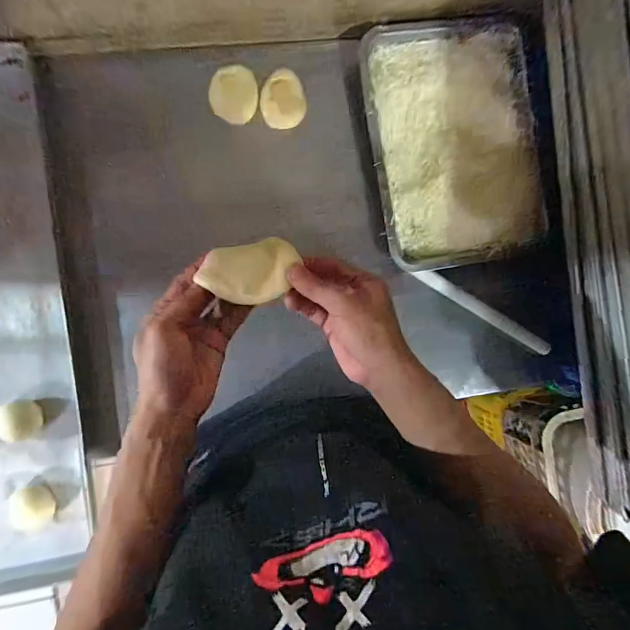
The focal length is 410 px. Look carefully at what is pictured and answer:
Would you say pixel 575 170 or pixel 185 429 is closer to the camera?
pixel 185 429

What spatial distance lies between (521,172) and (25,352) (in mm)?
737

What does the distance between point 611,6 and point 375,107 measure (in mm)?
274

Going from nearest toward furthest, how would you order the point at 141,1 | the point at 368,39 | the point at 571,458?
the point at 141,1, the point at 368,39, the point at 571,458

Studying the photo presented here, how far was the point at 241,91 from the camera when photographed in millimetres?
580

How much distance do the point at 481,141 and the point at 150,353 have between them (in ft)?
1.740

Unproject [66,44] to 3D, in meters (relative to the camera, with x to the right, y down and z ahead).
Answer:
(-0.335, -0.365, 0.554)

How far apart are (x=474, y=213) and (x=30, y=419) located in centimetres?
67.8

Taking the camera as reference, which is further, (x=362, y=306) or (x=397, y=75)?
(x=397, y=75)

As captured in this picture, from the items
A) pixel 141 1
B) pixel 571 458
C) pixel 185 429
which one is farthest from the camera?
pixel 571 458

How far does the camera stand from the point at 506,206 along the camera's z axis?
1.957ft

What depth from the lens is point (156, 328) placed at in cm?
33.1

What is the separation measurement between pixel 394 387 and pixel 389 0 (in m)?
0.526

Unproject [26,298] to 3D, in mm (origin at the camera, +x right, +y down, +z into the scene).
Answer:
(-398, -23, 567)

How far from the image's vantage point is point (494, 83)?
0.598 metres

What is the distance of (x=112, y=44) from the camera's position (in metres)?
0.578

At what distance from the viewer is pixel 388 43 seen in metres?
0.596

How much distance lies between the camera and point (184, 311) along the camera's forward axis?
13.79 inches

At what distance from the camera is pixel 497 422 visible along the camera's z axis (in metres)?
0.831

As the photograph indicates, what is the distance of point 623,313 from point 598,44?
1.001ft

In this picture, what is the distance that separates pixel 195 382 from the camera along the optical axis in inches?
13.96

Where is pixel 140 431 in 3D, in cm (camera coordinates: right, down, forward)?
(-13.9, 9.3, 32.8)
